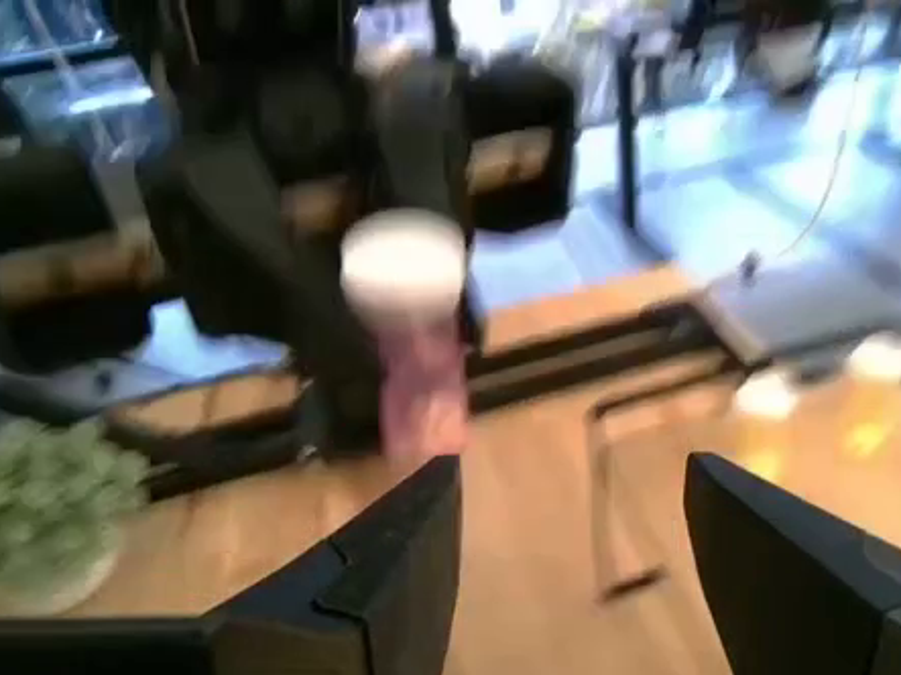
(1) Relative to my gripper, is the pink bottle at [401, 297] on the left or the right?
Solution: With respect to the fingers, the pink bottle at [401, 297] is located on the left.
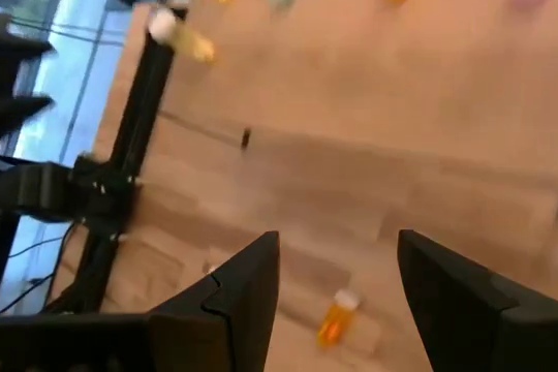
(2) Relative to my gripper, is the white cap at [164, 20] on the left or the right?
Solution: With respect to the fingers, the white cap at [164, 20] is located on the left.
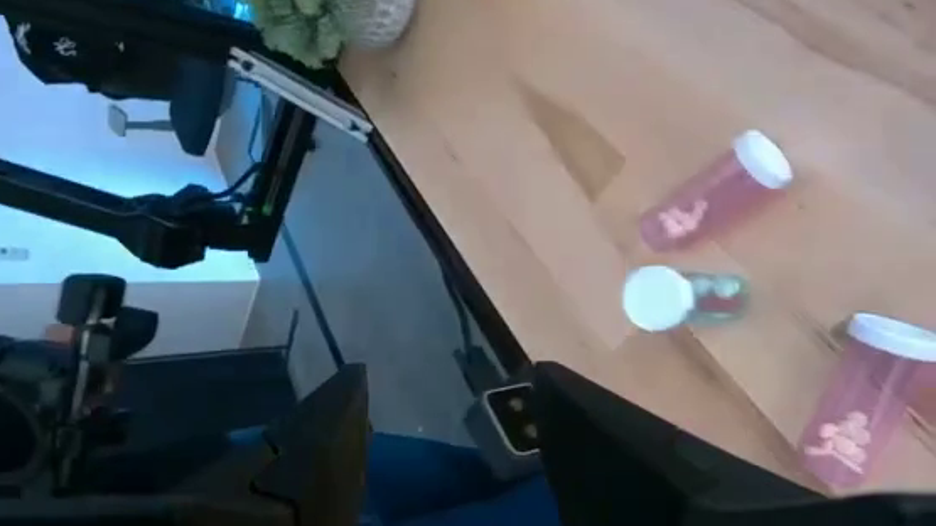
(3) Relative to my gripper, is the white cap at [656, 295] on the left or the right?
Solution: With respect to the fingers, the white cap at [656, 295] is located on the right.
